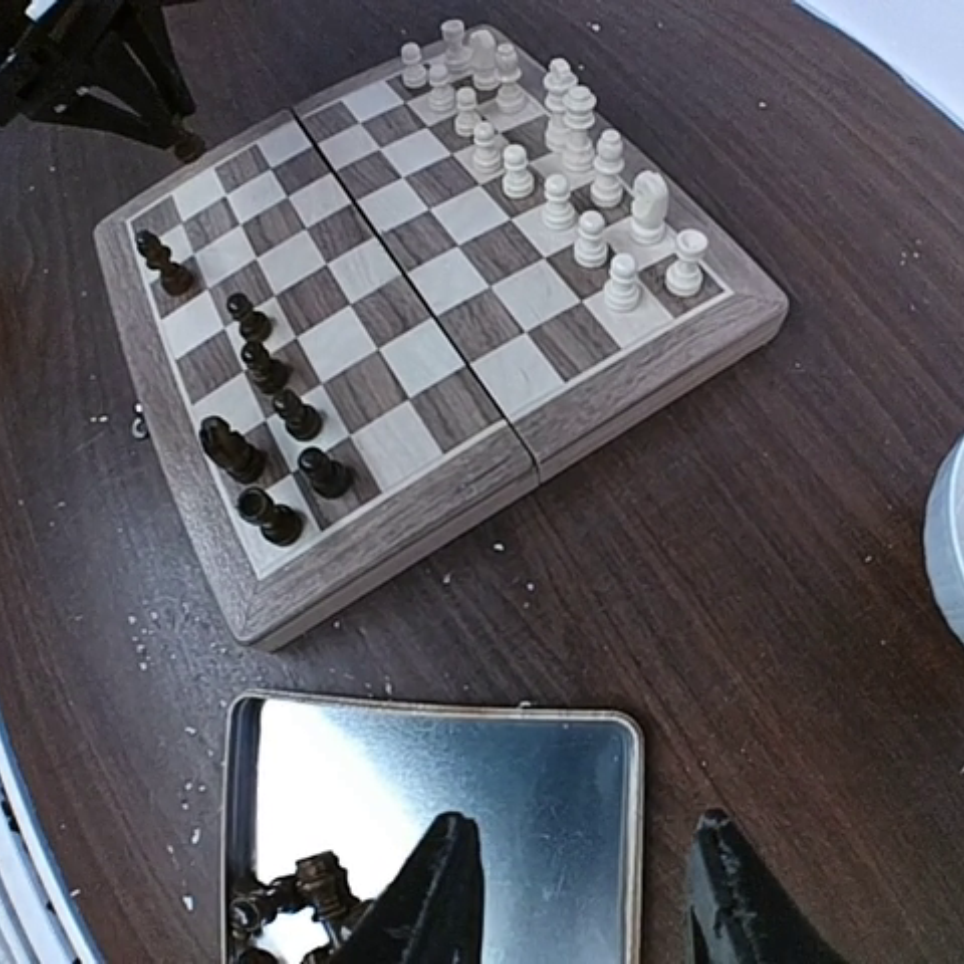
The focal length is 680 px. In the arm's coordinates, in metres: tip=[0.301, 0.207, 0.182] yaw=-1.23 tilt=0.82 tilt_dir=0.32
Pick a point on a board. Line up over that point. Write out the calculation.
Board: pixel (462, 360)
Going straight down, the gripper lands at: (572, 787)
Error right in the picture ≈ -0.046 m
Error up in the picture ≈ 0.173 m
Picture right, in the arm's axes = (cos(yaw), sin(yaw)) = (cos(-1.23), sin(-1.23)) = (0.334, -0.942)
Picture up, in the arm's axes = (-sin(yaw), cos(yaw)) = (0.942, 0.334)
Move = error right · picture right + error up · picture up = -0.046 · (0.334, -0.942) + 0.173 · (0.942, 0.334) = (0.148, 0.101) m
Goal = tip + move = (0.301, 0.207) + (0.148, 0.101) = (0.449, 0.308) m
Distance to move = √(0.148² + 0.101²) = 0.179 m
Lined up before moving (within 0.02 m)? 0.179 ≥ 0.02, so no
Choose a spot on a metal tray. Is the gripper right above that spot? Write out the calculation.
Metal tray: pixel (350, 778)
Going straight down, the gripper lands at: (572, 787)
Error right in the picture ≈ -0.090 m
Error up in the picture ≈ 0.000 m
Picture right, in the arm's axes = (cos(yaw), sin(yaw)) = (cos(-1.23), sin(-1.23)) = (0.334, -0.942)
Picture up, in the arm's axes = (-sin(yaw), cos(yaw)) = (0.942, 0.334)
Move = error right · picture right + error up · picture up = -0.090 · (0.334, -0.942) + 0.000 · (0.942, 0.334) = (-0.030, 0.085) m
Goal = tip + move = (0.301, 0.207) + (-0.030, 0.085) = (0.271, 0.292) m
Distance to move = √((-0.030)² + 0.085²) = 0.090 m
Lined up (within 0.02 m)? 0.090 ≥ 0.02, so no
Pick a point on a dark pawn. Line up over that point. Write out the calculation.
Dark pawn: pixel (278, 523)
Going straight down, the gripper lands at: (572, 787)
Error right in the picture ≈ -0.114 m
Error up in the picture ≈ 0.095 m
Picture right, in the arm's axes = (cos(yaw), sin(yaw)) = (cos(-1.23), sin(-1.23)) = (0.334, -0.942)
Picture up, in the arm's axes = (-sin(yaw), cos(yaw)) = (0.942, 0.334)
Move = error right · picture right + error up · picture up = -0.114 · (0.334, -0.942) + 0.095 · (0.942, 0.334) = (0.051, 0.139) m
Goal = tip + move = (0.301, 0.207) + (0.051, 0.139) = (0.352, 0.346) m
Distance to move = √(0.051² + 0.139²) = 0.148 m
Lined up before moving (within 0.02 m)? 0.148 ≥ 0.02, so no
